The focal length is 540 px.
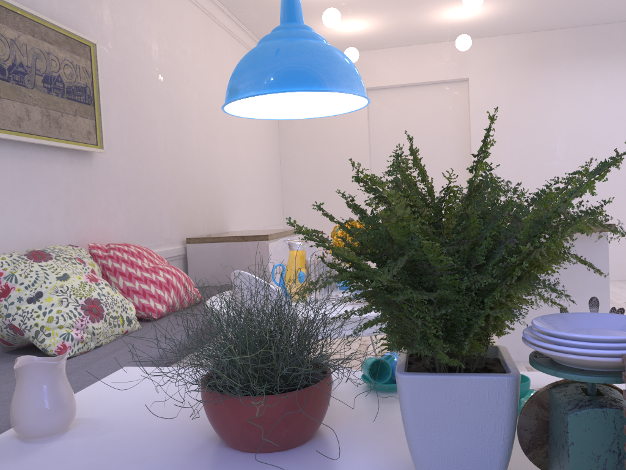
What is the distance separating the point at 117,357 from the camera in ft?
6.91

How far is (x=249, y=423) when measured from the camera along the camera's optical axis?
875 millimetres

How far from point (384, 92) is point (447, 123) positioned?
88cm

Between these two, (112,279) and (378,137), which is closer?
(112,279)

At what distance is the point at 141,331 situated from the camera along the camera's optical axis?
2.55m

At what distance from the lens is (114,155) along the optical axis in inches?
130

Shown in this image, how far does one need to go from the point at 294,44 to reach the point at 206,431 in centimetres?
135

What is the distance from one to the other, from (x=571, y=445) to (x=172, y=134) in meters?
3.84

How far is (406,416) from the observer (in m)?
0.74

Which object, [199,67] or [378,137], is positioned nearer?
[199,67]

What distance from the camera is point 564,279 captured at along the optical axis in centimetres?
331

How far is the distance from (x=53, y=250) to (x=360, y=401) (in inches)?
71.8

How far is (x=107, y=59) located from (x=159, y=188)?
3.09 feet

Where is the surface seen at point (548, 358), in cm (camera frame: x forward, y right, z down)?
(67, 29, 15)

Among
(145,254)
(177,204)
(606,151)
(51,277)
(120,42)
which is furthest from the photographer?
(606,151)

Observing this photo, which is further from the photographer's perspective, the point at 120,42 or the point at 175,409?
the point at 120,42

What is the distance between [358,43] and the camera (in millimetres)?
6423

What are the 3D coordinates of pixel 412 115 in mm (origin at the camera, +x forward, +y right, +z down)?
(6786, 1243, -1496)

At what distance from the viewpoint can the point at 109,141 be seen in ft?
10.7

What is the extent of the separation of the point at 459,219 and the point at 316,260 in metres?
1.55

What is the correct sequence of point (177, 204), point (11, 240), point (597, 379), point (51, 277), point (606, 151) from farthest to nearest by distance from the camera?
point (606, 151)
point (177, 204)
point (11, 240)
point (51, 277)
point (597, 379)

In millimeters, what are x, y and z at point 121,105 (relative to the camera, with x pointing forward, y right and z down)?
(3411, -1202, -814)

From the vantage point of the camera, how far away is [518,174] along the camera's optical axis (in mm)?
6433
